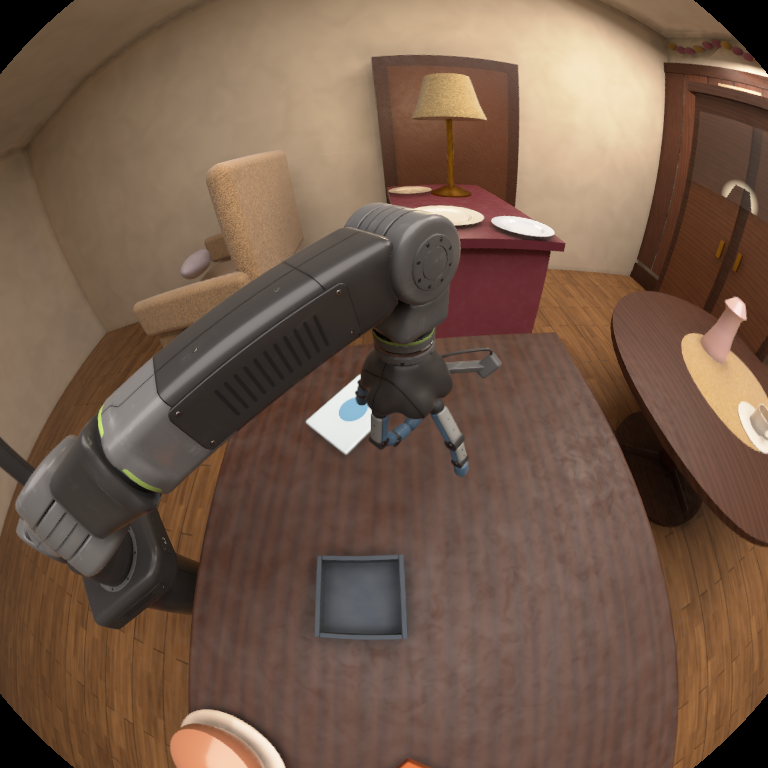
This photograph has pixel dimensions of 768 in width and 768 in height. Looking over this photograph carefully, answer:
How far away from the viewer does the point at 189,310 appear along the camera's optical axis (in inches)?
55.03

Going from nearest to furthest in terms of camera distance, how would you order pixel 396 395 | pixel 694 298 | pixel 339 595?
pixel 396 395 → pixel 339 595 → pixel 694 298

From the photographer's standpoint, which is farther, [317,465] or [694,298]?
[694,298]

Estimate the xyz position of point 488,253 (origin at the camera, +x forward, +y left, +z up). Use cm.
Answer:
(105.3, -41.5, 51.8)

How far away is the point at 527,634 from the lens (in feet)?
1.005

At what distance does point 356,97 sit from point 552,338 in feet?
7.697

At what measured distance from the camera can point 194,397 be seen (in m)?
0.137

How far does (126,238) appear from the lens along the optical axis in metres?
2.114

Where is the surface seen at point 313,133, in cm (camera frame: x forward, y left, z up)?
(175.2, 56.8, 201.9)

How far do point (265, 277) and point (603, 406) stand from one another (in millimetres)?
1929

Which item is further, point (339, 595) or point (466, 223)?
point (466, 223)

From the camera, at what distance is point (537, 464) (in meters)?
0.512

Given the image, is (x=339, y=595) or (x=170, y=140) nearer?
(x=339, y=595)

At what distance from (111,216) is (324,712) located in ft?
13.221

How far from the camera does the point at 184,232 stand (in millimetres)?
2237

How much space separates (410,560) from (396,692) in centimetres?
23.0

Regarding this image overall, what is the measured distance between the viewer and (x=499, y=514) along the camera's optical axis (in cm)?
45.8

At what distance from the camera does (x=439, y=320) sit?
250mm

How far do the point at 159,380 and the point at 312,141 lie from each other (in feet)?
8.599

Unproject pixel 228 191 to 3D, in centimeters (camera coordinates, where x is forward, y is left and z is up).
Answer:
(102.4, 70.6, 87.5)

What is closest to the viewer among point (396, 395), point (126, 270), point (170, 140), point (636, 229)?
point (396, 395)

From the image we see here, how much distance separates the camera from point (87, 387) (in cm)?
213.9

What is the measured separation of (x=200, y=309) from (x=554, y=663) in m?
1.918
